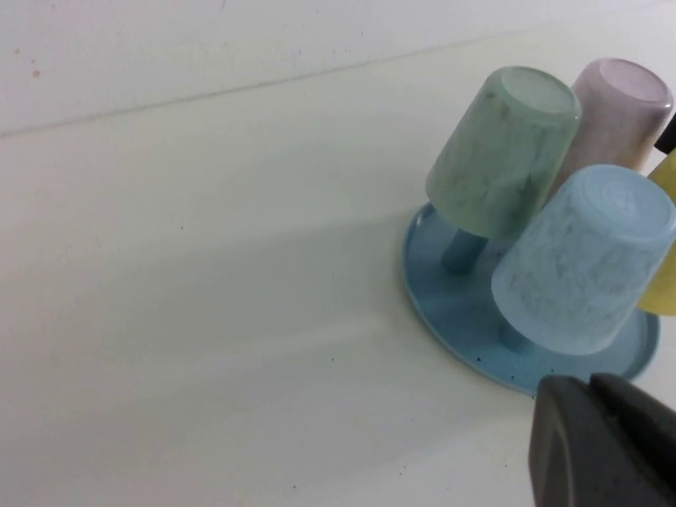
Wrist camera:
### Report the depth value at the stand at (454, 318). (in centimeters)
The stand at (454, 318) is at a depth of 44.4 cm.

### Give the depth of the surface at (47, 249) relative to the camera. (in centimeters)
The photo places the surface at (47, 249) at a depth of 44.3 cm.

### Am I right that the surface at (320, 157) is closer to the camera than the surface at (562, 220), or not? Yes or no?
No.

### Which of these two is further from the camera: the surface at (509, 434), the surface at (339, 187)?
Comparing how far the surface at (509, 434) and the surface at (339, 187) are from the camera, the farther is the surface at (339, 187).

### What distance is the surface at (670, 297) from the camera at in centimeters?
The depth of the surface at (670, 297) is 39.2 cm.

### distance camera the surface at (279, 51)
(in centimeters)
Seen from the camera, the surface at (279, 51) lies at a depth of 57.6 cm.

